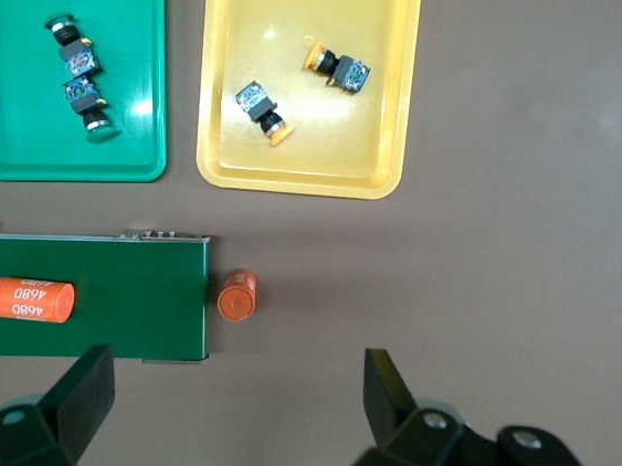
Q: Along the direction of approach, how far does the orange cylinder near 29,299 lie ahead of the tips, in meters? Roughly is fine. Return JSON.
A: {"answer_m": 0.33}
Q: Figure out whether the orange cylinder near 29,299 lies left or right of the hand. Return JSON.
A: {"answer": "left"}
